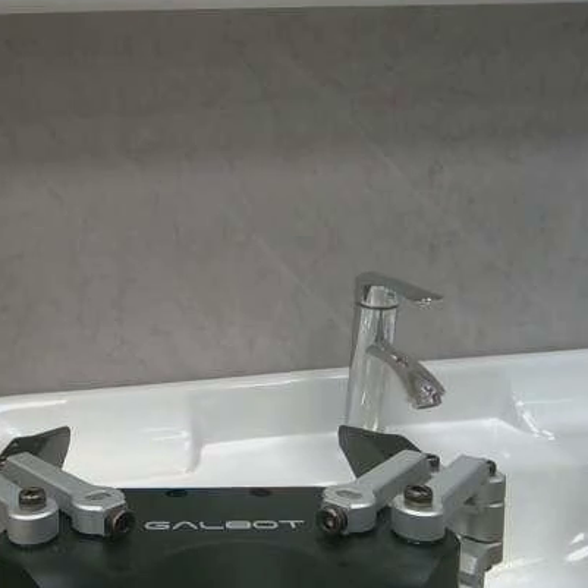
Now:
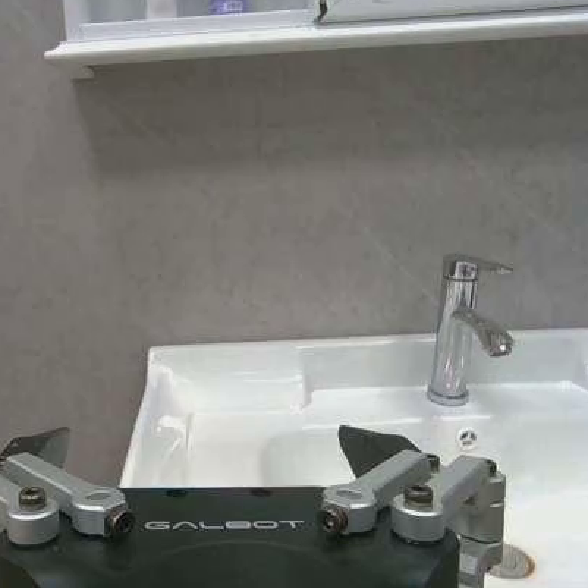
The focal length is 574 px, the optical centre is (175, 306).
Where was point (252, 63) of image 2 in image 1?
[112, 29]
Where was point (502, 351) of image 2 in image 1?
[430, 404]
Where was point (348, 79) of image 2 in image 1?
[235, 55]
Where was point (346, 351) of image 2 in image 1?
[242, 394]
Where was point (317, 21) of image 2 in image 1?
out of view
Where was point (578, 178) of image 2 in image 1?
[503, 181]
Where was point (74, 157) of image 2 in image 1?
out of view
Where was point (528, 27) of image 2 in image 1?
out of view
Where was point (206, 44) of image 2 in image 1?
out of view
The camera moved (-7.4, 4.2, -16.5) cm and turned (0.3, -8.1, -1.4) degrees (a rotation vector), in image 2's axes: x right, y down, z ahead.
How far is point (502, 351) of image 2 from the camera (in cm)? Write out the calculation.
In image 1: (430, 404)
Lens distortion: small
Without the rotation = (430, 404) rotated by (-0.3, 8.1, 1.4) degrees = (532, 423)
Parallax in y = 423 - 351 = 72 px
Pixels from centre = 423 - 306 = 117 px
Depth = (focal length × move down - pixels from centre × move ahead) / parallax = (574 × 4.2 - 117 × (-16.5)) / 72 = (2410.8 - (-1930.5)) / 72 = 4341.3 / 72 = 60.3 cm
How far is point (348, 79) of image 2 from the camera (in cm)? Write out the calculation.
In image 1: (235, 55)
Lens distortion: small
Without the rotation = (235, 55) rotated by (-0.3, 8.1, 1.4) degrees = (325, 55)
Parallax in y = 55 - 79 = -24 px
Pixels from centre = 55 - 306 = -251 px
Depth = (focal length × move down - pixels from centre × move ahead) / parallax = (574 × 4.2 - (-251) × (-16.5)) / (-24) = (2410.8 - 4141.5) / (-24) = -1730.7 / (-24) = 72.1 cm
